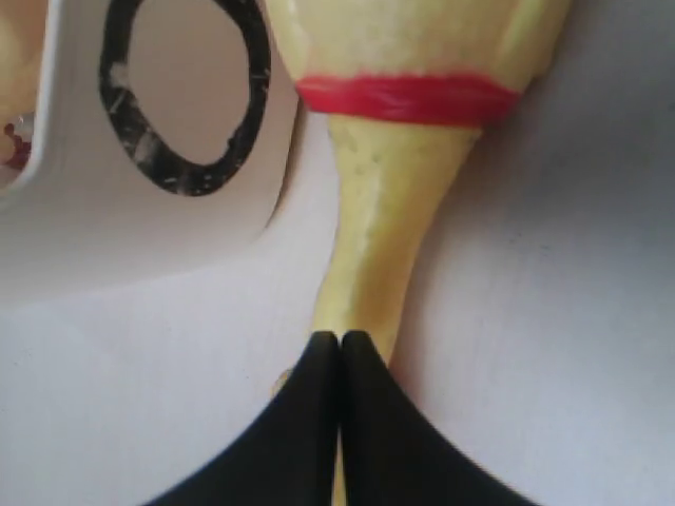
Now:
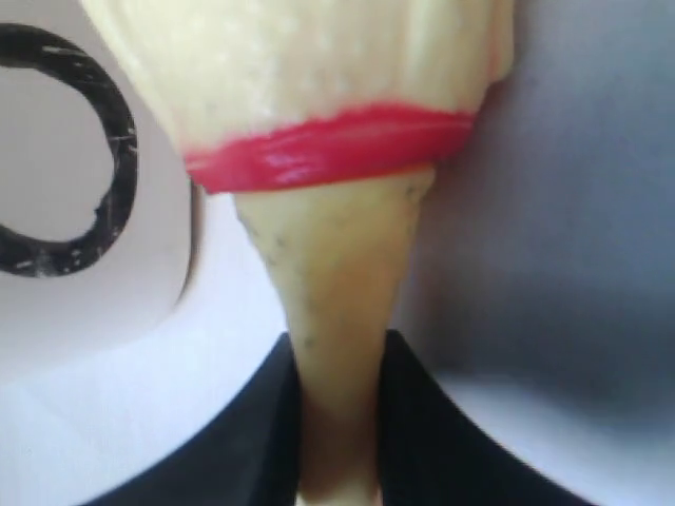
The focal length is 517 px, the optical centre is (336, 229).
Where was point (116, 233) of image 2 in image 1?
[238, 165]
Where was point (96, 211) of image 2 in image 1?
[229, 141]
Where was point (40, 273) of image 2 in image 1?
[180, 191]
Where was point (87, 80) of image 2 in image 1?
[245, 16]
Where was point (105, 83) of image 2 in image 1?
[257, 22]
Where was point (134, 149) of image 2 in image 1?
[266, 89]
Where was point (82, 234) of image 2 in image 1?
[215, 161]
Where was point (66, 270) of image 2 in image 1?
[198, 191]
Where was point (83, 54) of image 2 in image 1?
out of view
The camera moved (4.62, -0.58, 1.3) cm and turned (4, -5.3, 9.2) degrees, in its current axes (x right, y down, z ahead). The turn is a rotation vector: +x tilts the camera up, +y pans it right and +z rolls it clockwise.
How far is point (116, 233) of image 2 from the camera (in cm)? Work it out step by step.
Match in image 1: (238, 165)
Lens distortion: small
Without the rotation = (238, 165) rotated by (-4, 5.3, -9.2) degrees = (281, 214)
Shift in x = 281 − 116 = 165 px
Pixels from centre = 281 − 336 = -55 px
Depth = (focal length × move right − pixels from centre × move ahead) ÷ shift = (517 × 4.62 − (-55) × 1.3) ÷ 165 = (2388.54 − (-71.5)) ÷ 165 = 2460.04 ÷ 165 = 14.9 cm
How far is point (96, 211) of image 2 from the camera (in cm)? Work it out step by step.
Match in image 1: (229, 141)
Lens distortion: small
Without the rotation = (229, 141) rotated by (-4, 5.3, -9.2) degrees = (269, 193)
Shift in x = 269 − 96 = 173 px
Pixels from centre = 269 − 336 = -67 px
Depth = (focal length × move right − pixels from centre × move ahead) ÷ shift = (517 × 4.62 − (-67) × 1.3) ÷ 173 = (2388.54 − (-87.1)) ÷ 173 = 2475.64 ÷ 173 = 14.3 cm
